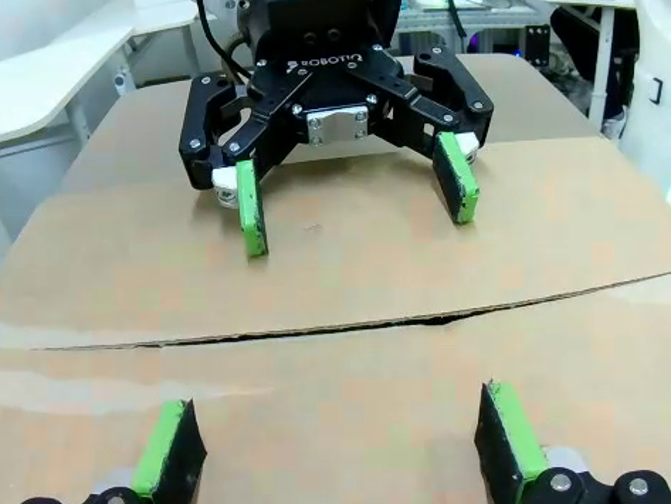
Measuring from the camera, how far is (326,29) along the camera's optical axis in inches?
9.64

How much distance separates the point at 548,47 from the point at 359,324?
5.426 ft

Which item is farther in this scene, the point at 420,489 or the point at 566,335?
the point at 566,335

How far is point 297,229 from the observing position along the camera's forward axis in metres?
0.238

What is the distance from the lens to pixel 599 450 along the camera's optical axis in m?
0.130

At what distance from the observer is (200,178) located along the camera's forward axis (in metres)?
0.233

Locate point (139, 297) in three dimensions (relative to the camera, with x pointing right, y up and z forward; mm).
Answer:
(-81, -19, 203)

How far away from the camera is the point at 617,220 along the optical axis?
227 millimetres

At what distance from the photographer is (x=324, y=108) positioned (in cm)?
24.4

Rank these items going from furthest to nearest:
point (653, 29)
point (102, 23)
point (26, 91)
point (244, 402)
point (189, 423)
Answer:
point (102, 23) → point (26, 91) → point (653, 29) → point (244, 402) → point (189, 423)

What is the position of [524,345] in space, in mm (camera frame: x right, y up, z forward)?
(65, -32, 166)

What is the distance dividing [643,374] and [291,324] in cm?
13.0

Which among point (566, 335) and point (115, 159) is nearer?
point (566, 335)

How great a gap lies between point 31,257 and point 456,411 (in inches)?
8.06

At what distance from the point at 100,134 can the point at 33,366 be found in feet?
1.632

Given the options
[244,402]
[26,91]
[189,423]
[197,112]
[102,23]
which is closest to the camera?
[189,423]

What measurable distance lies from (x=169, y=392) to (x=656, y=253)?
207 mm

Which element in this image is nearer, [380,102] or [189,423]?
[189,423]

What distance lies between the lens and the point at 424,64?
266mm

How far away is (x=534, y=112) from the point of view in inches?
21.13

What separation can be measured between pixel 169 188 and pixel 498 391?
0.213 meters

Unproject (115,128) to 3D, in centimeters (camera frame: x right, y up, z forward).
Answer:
(-27.7, 15.7, 59.8)

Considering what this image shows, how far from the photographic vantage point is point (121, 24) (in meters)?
1.520
